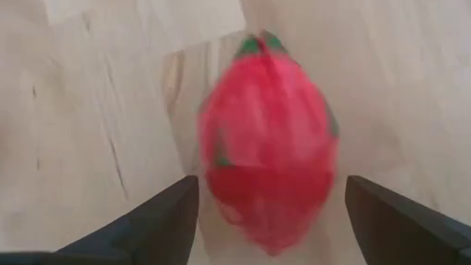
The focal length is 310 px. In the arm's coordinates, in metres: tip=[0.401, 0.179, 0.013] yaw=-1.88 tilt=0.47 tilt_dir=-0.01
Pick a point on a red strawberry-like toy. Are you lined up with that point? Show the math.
Red strawberry-like toy: pixel (268, 141)
Spot straight below the gripper: (278, 185)
Gap right in the picture ≈ -0.002 m
Gap up in the picture ≈ 0.014 m
Picture right, in the arm's axes = (cos(yaw), sin(yaw)) = (cos(-1.88), sin(-1.88)) = (-0.304, -0.953)
Picture up, in the arm's axes = (-sin(yaw), cos(yaw)) = (0.953, -0.304)
Move = gap right × picture right + gap up × picture up = -0.002 × (-0.304, -0.953) + 0.014 × (0.953, -0.304) = (0.014, -0.002) m
Goal = tip + move = (0.401, 0.179) + (0.014, -0.002) = (0.415, 0.177) m
Distance to move = √(0.014² + (-0.002)²) = 0.014 m
Lined up (within 0.02 m)? 0.014 < 0.02, so yes
